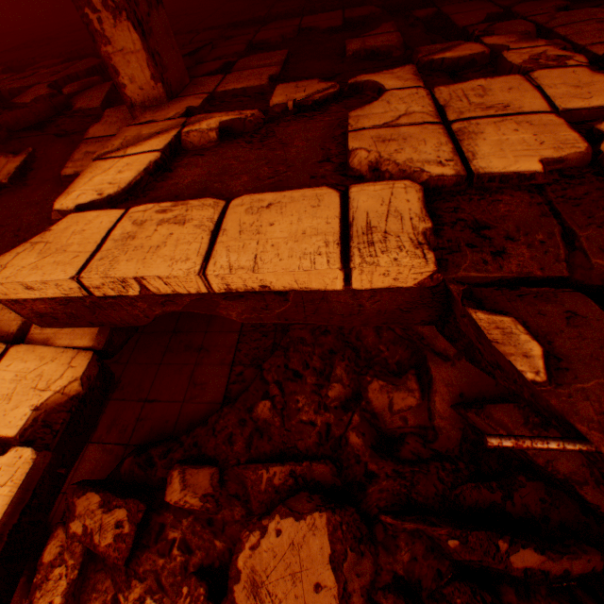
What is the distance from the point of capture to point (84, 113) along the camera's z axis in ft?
11.3

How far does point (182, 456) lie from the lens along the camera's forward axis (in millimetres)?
3307

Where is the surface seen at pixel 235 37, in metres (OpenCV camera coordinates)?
(-0.89, -3.56, 4.06)

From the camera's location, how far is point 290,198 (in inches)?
54.6

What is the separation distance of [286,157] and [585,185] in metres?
1.48

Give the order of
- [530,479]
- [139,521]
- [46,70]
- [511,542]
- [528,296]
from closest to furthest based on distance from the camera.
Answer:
[528,296]
[511,542]
[530,479]
[139,521]
[46,70]

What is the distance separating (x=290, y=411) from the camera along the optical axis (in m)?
3.38

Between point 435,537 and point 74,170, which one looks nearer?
point 435,537

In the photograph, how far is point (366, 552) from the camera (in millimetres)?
2199

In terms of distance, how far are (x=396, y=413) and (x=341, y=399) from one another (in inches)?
23.9

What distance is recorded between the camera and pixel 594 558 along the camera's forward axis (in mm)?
1995

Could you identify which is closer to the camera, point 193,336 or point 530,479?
point 530,479

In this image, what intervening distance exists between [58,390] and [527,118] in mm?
2970

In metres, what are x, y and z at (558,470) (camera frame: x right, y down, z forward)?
(1.91, 1.26, 2.26)

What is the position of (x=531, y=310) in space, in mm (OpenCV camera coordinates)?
(762, 30, 1001)

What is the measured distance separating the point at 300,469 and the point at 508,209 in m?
2.70

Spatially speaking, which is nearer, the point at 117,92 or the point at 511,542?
the point at 511,542

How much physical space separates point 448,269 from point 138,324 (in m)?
1.44

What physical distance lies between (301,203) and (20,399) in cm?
190

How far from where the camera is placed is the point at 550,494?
2400 millimetres

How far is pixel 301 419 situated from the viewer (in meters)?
3.29

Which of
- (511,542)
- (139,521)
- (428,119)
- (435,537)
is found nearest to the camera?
(428,119)

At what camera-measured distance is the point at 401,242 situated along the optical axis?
44.0 inches
